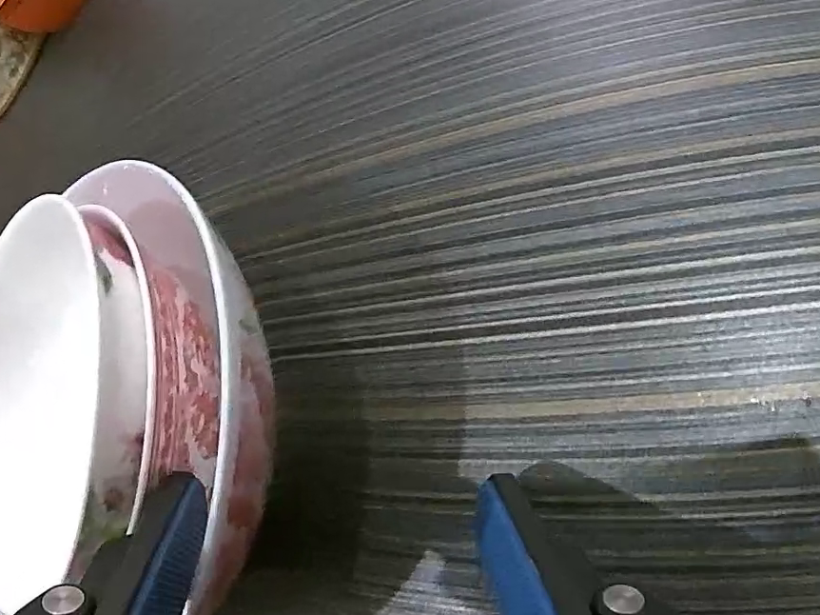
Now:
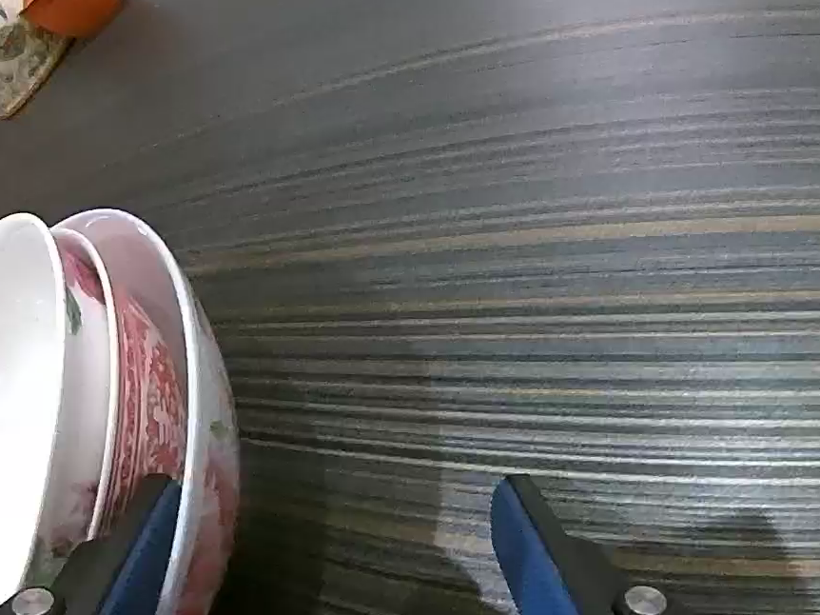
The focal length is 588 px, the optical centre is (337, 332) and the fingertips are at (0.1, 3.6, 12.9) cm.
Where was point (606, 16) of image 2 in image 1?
out of view
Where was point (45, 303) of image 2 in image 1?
[76, 272]
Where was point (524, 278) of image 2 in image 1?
[519, 158]
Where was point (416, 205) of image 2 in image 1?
[405, 113]
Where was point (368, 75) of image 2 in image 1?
[341, 9]
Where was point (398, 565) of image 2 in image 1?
[435, 445]
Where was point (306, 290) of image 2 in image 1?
[316, 209]
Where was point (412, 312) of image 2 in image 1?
[417, 209]
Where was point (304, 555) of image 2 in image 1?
[346, 452]
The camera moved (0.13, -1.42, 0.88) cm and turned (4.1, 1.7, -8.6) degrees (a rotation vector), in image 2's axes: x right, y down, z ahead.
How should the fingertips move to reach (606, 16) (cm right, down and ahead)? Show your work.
Match in image 1: out of view, so can't triangulate
Estimated depth: about 15.2 cm
Right of the camera: about 8.5 cm
Down from the camera: about -10.0 cm
Offset = (right, down, depth) - fingertips = (8.5, -10.0, 15.2) - (0.1, 3.6, 12.9) = (8.4, -13.6, 2.3) cm
Would the fingertips close on that exact spot? no
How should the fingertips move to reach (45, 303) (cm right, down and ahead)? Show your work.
Match in image 1: (76, 272)
Lens distortion: too large to triangulate
Estimated depth: about 14.8 cm
Right of the camera: about -8.1 cm
Down from the camera: about -0.8 cm
Offset = (right, down, depth) - fingertips = (-8.1, -0.8, 14.8) - (0.1, 3.6, 12.9) = (-8.2, -4.4, 1.9) cm
Would the fingertips close on that exact spot? no
